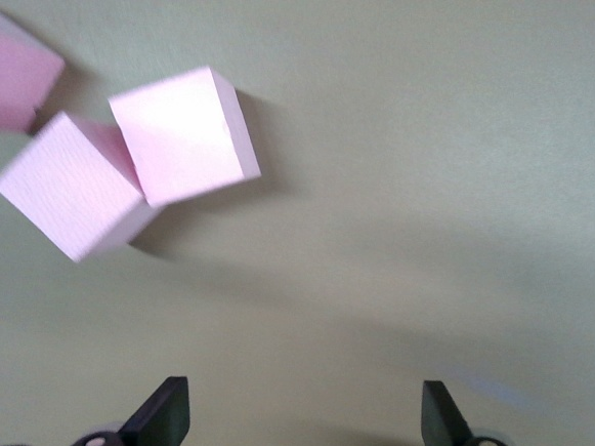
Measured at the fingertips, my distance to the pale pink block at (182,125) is 16.1 cm.
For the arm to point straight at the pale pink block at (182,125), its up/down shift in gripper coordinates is 12.7 cm up.
